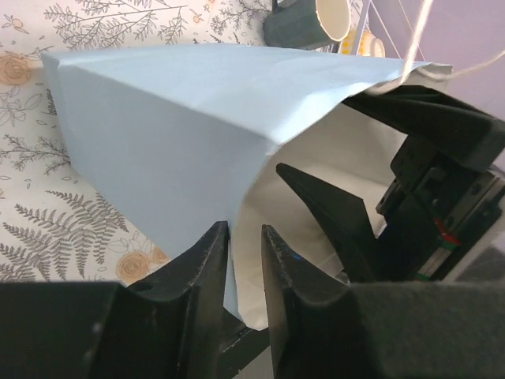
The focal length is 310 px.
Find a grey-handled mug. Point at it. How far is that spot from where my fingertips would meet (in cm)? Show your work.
Where the fingertips would meet: at (243, 229), depth ≈ 14.9 cm
Grey-handled mug: at (309, 24), depth ≈ 41.0 cm
Ahead = object depth − fingertip depth = 41.0 − 14.9 = 26.1 cm
Right of the fingertips ≈ 8.6 cm
Down from the fingertips ≈ -24.3 cm
Total distance = √(ahead² + right² + down²) = √(26.1² + 8.6² + (-24.3)²) = 36.7 cm
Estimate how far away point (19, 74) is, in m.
0.291
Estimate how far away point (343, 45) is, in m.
0.582
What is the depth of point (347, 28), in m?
0.441
